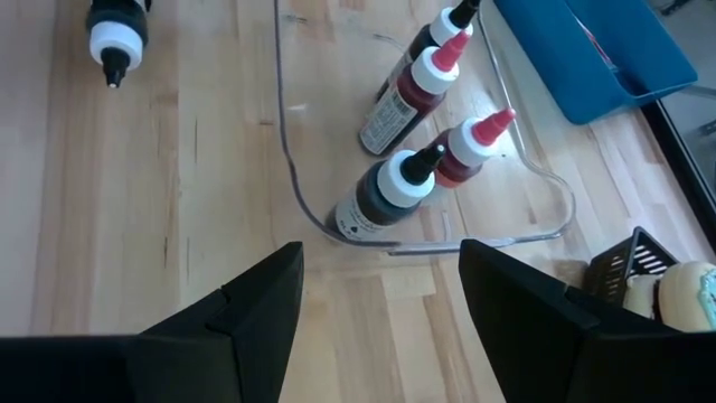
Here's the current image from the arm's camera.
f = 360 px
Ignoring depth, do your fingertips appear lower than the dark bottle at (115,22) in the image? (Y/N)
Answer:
Y.
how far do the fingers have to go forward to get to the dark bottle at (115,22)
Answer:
15.3 cm.
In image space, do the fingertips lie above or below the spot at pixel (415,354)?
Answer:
Above.
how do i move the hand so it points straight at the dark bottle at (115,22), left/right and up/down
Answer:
Left 16.2 cm, up 8.0 cm.
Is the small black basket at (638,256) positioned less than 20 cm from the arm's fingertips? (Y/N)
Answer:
N.
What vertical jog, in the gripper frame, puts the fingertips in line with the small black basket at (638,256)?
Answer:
Down 10.0 cm.
